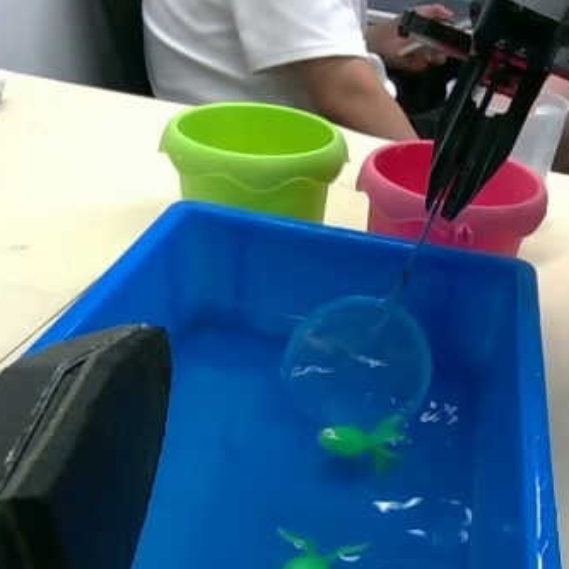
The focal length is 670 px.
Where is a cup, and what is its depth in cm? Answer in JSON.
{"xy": [277, 137], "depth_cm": 48.1}
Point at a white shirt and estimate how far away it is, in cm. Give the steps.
Location: (221, 29)
Endpoints: (146, 40), (363, 40)
Span in pixels = 363 - 146 = 217 px
Physical span: about 29.2 cm
Depth = focal length * physical span / span in pixels = 670 * 29.2 / 217 = 90.2 cm
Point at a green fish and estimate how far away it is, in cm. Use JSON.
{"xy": [346, 441], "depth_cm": 30.6}
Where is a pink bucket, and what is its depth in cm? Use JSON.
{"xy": [506, 211], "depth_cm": 34.6}
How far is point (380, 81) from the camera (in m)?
0.874
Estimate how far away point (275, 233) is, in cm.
34.6
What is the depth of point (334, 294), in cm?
35.3
